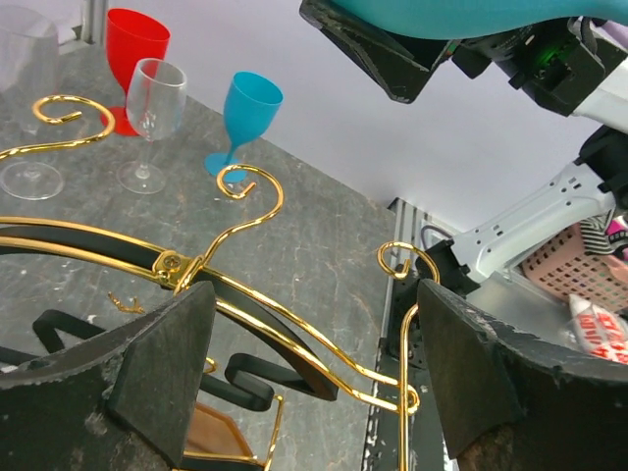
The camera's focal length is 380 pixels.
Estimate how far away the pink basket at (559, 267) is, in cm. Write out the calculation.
Physical size ~ 13.3 cm
Edge pixels: (557, 298), (602, 261)
Apparent size = sqrt((602 - 557)**2 + (298 - 261)**2) = 58 px
Depth = focal length * physical size / apparent size = 380 * 13.3 / 58 = 87.1 cm
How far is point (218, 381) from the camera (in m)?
0.225
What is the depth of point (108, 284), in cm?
44.8
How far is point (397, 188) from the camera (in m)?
0.870
